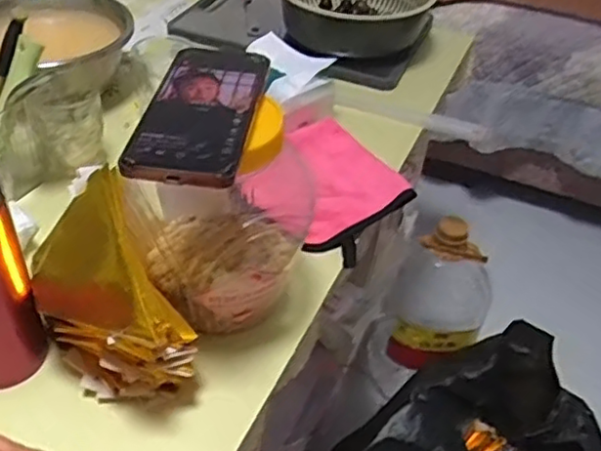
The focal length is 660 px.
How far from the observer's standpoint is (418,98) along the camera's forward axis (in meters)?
1.11

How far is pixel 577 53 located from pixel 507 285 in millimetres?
543

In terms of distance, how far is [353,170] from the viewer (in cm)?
70.9

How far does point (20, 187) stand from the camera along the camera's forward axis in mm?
706

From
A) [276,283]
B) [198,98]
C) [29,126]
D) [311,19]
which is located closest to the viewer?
[198,98]

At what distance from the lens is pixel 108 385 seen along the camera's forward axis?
0.50m

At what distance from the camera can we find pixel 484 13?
1.20 meters

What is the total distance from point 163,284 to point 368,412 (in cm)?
53.0

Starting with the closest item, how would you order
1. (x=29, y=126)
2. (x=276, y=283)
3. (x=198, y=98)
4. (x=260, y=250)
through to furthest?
1. (x=198, y=98)
2. (x=276, y=283)
3. (x=260, y=250)
4. (x=29, y=126)

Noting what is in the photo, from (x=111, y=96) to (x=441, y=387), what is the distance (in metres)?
0.56

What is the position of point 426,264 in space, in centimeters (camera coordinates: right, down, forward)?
(19.4, 5.9, 103.5)

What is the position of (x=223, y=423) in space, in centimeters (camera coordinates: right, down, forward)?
(-5.9, 15.0, 50.2)

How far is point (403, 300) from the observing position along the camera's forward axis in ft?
3.41

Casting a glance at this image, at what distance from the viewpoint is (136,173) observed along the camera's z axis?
0.41 m

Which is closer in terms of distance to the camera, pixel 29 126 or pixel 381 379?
pixel 29 126

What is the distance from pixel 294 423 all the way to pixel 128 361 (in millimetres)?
471

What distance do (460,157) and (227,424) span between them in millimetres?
1048

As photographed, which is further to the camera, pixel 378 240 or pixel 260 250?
pixel 378 240

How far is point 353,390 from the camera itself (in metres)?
0.96

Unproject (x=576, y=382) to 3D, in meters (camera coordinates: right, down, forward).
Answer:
(0.598, 0.340, 1.495)

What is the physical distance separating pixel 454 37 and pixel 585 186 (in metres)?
0.55

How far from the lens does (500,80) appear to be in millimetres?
1262
